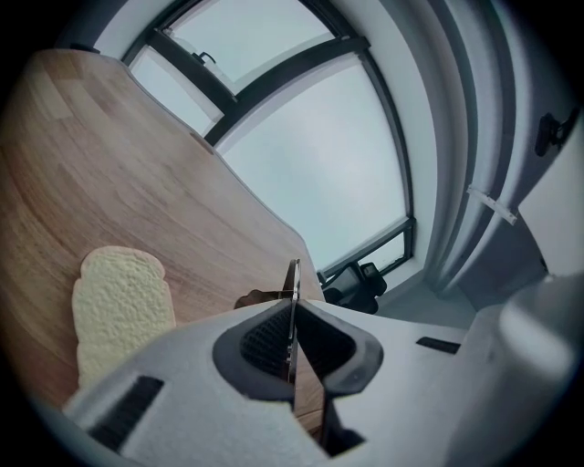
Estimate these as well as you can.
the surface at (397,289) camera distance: 74 in.
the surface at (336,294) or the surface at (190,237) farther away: The surface at (336,294).
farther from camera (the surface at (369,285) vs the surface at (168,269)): The surface at (369,285).
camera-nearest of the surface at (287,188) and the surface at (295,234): The surface at (295,234).
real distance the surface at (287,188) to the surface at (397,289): 94 in.
